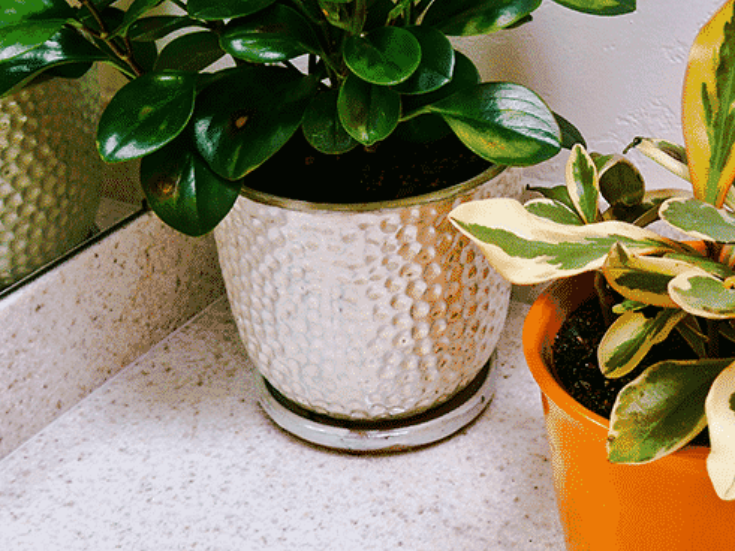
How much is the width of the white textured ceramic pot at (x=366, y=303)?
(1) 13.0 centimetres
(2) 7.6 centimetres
1
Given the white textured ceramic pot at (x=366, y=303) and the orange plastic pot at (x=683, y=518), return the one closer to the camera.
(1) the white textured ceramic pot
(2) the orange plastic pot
2
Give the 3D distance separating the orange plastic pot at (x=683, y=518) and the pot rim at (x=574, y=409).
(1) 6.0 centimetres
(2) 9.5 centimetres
1
